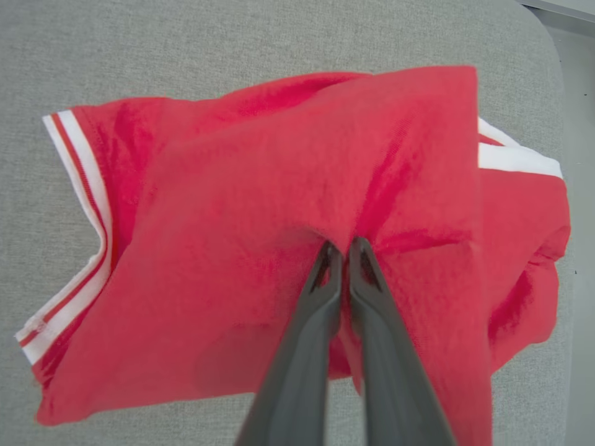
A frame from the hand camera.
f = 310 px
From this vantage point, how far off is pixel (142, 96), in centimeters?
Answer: 18.8
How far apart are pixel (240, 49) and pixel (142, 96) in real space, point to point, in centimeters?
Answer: 7.1
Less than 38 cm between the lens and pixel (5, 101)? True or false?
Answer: True
